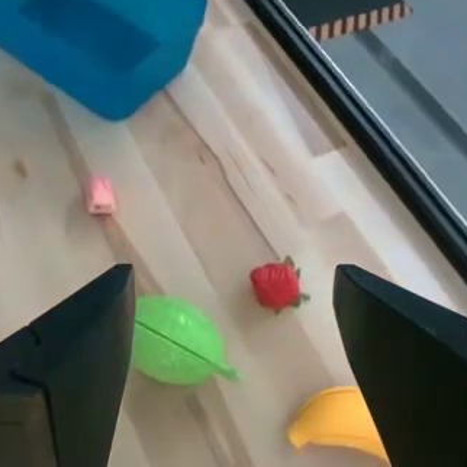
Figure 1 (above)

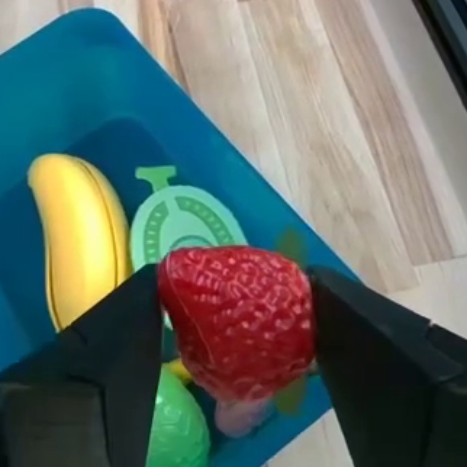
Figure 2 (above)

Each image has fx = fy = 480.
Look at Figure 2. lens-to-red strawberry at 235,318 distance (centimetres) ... 9.2
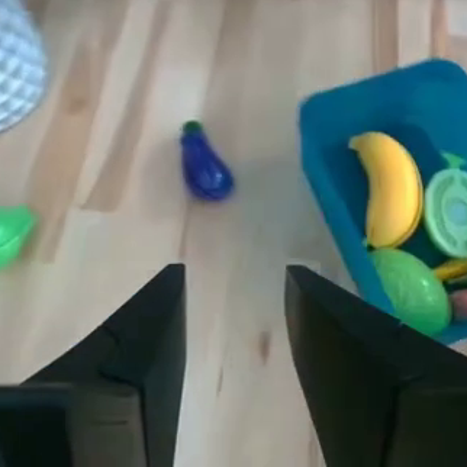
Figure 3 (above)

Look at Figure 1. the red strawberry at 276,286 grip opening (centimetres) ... 3.3
